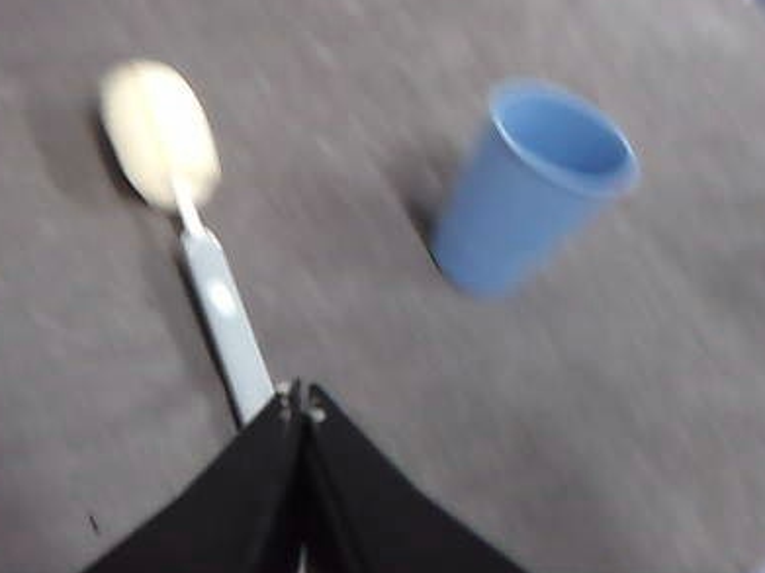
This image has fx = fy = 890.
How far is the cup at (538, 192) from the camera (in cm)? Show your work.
Actual size: about 12.1 cm
Endpoints: (495, 295), (580, 97)
Apparent size = sqrt((580 - 495)^2 + (295 - 97)^2) = 215 px
Distance from the camera = focal length * actual size / apparent size = 890 * 12.1 / 215 = 50.1 cm
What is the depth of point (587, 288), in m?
0.548
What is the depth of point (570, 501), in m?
0.435
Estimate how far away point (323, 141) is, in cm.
56.5
